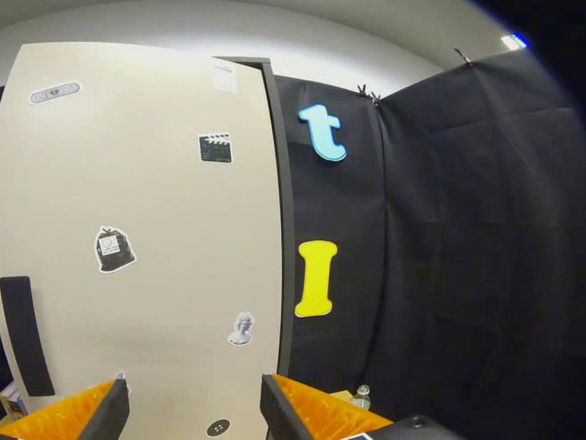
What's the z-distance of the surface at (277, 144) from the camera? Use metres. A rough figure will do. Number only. 0.40
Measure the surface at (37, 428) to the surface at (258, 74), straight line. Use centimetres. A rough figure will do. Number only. 50
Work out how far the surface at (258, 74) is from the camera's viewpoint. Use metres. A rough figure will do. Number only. 0.40
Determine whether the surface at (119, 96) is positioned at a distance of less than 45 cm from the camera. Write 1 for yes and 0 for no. 1
